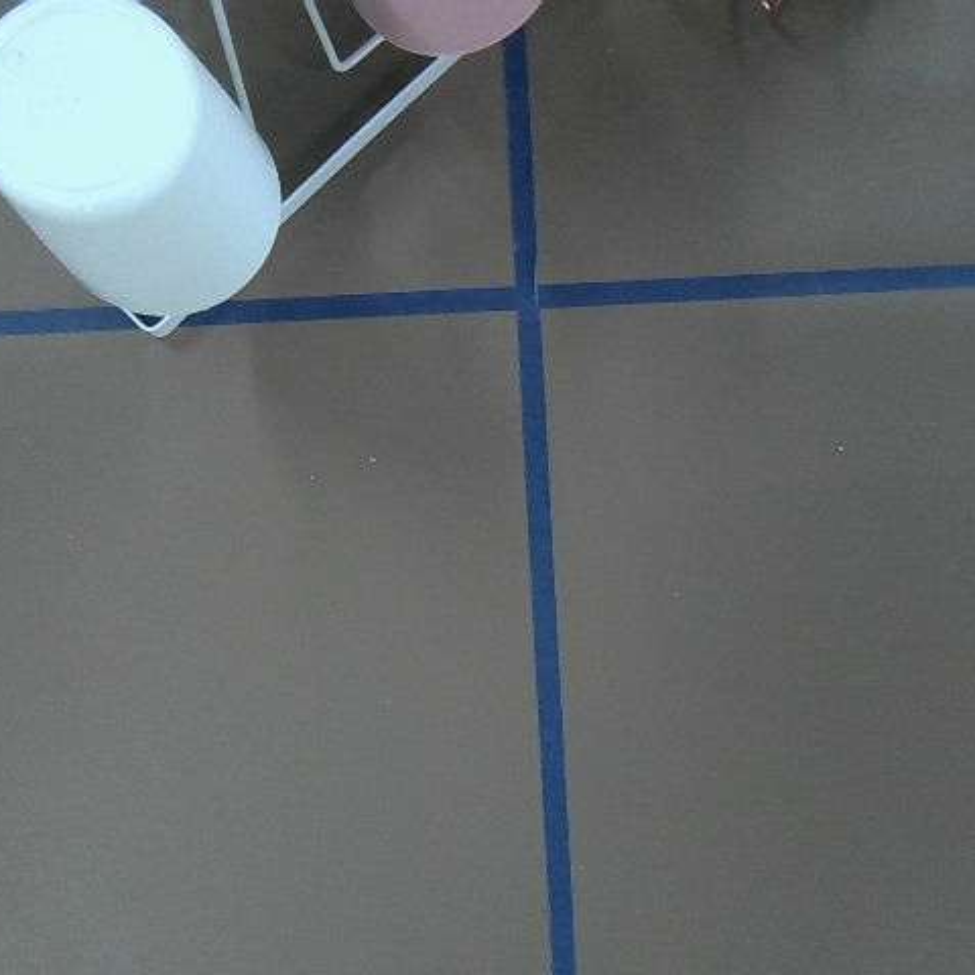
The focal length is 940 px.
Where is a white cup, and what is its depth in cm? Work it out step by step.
Location: (124, 165)
Opposite edges: (31, 230), (212, 76)
Size in the image = sqrt((212 - 31)^2 + (230 - 76)^2) = 238 px
Actual size: about 6.1 cm
Depth = focal length * actual size / size in the image = 940 * 6.1 / 238 = 24.1 cm
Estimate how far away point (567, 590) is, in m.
0.385
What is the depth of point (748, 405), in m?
0.386
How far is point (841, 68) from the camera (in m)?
0.388
